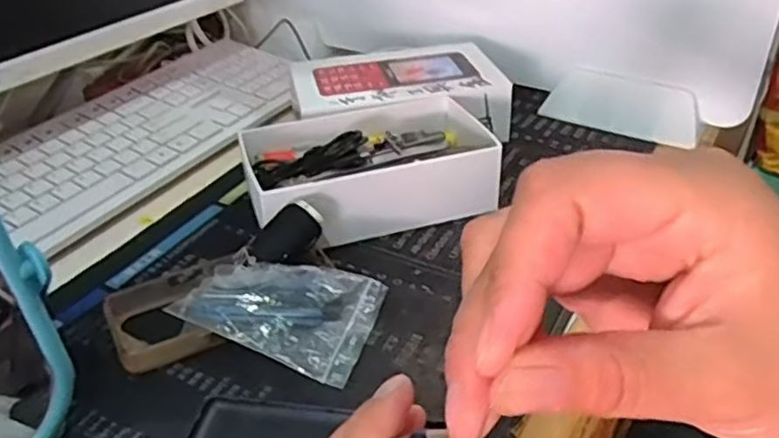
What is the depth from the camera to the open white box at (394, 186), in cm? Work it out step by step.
Opposite edges: (248, 194), (501, 151)
True size across the line of sight ≈ 18.9 cm
Apparent size = √((501 − 248)² + (194 − 151)²) = 257 px
Focal length ≈ 690 px
Depth = focal length × true size / apparent size = 690 × 18.9 / 257 = 50.7 cm
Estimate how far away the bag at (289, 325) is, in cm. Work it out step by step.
Opposite edges: (163, 308), (342, 389)
True size across the line of sight ≈ 11.3 cm
Apparent size = √((342 − 163)² + (389 − 308)²) = 196 px
Depth = focal length × true size / apparent size = 690 × 11.3 / 196 = 39.8 cm
